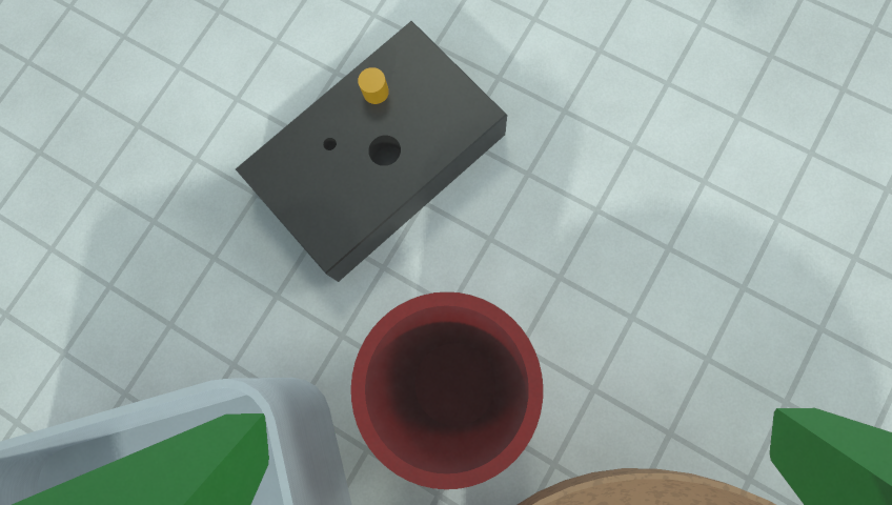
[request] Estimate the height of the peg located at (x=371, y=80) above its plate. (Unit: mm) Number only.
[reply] 8
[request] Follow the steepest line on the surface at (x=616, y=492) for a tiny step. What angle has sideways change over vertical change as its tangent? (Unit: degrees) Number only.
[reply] 34
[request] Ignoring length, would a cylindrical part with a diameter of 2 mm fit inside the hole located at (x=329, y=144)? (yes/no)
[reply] yes
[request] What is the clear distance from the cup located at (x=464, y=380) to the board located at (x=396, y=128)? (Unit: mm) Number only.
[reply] 33
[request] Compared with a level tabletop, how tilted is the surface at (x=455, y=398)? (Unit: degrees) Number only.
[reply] 0
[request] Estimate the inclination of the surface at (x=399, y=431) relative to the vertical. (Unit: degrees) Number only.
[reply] 7
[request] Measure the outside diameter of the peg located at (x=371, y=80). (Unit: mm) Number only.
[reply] 9
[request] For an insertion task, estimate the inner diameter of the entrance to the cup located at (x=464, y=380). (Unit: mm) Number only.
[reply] 39
